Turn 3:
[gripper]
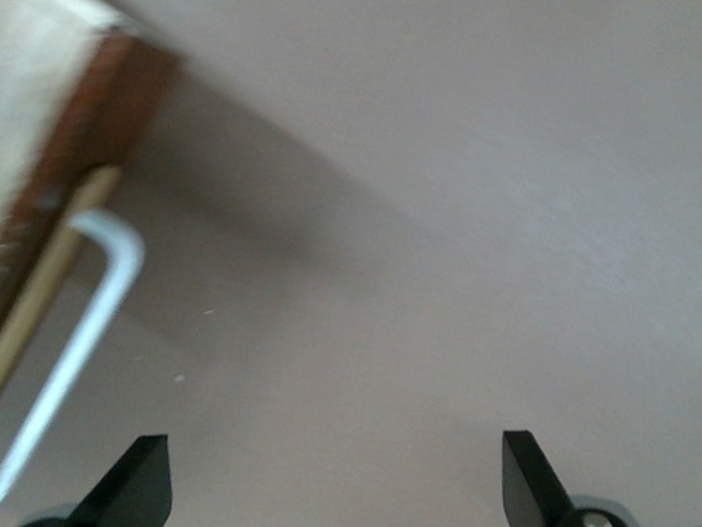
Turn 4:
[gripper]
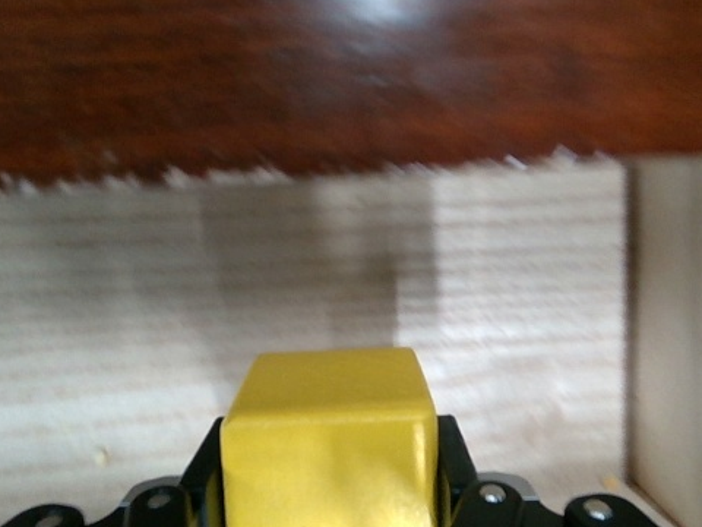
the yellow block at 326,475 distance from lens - 13.0 cm
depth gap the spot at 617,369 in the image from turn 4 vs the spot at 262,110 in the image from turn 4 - 10.7 cm
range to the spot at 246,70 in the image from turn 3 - 37.3 cm
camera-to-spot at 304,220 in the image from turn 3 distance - 39.2 cm
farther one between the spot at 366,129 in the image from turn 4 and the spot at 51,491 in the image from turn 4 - the spot at 51,491 in the image from turn 4
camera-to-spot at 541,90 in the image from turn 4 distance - 9.9 cm
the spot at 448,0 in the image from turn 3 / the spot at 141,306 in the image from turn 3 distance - 29.7 cm
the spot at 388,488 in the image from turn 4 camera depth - 13.0 cm
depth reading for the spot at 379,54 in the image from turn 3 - 36.9 cm
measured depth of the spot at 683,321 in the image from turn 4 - 17.3 cm
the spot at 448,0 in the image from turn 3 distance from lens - 36.1 cm
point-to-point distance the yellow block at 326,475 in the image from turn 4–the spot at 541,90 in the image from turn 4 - 9.4 cm
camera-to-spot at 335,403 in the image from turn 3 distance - 41.8 cm
